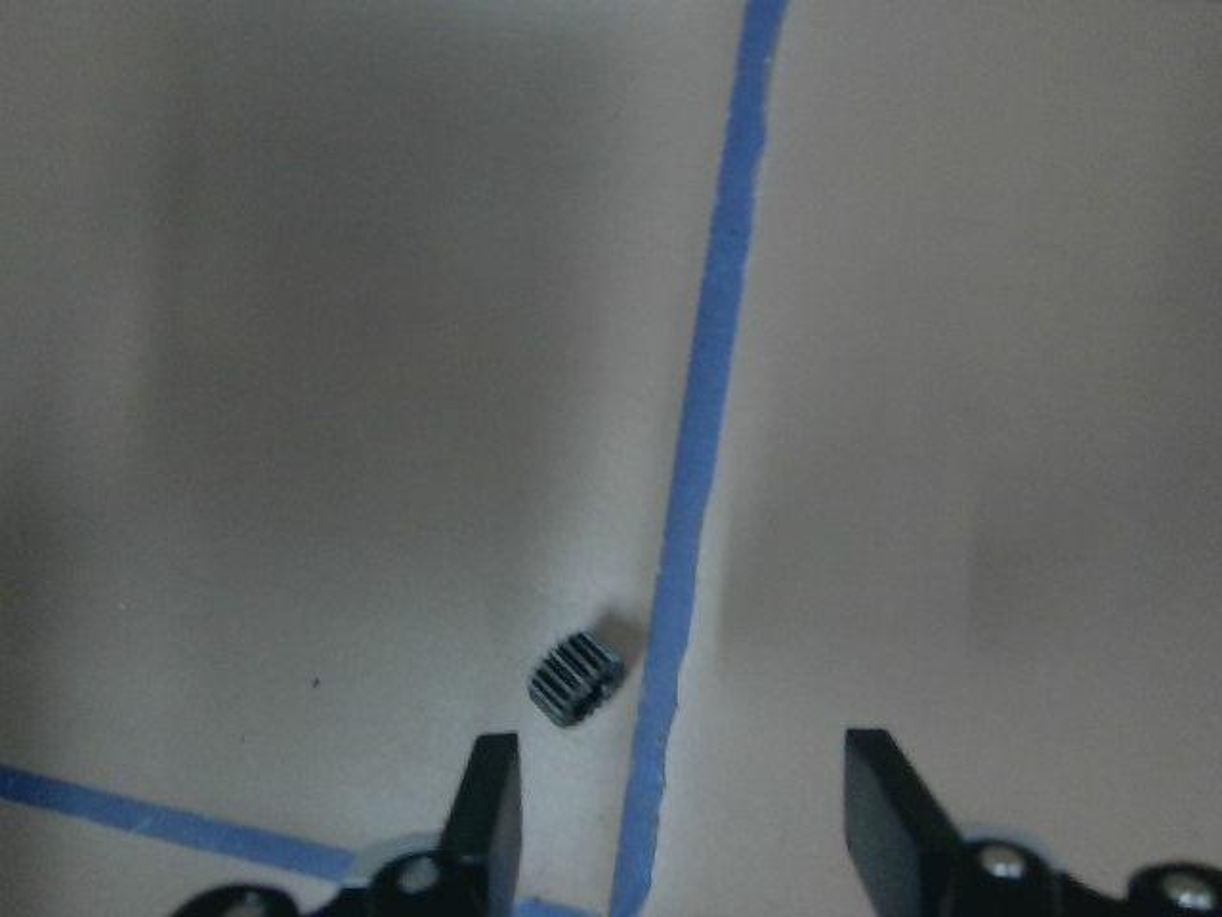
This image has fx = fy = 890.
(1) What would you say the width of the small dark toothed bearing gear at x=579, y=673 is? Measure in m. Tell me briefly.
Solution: The small dark toothed bearing gear at x=579, y=673: about 0.023 m.
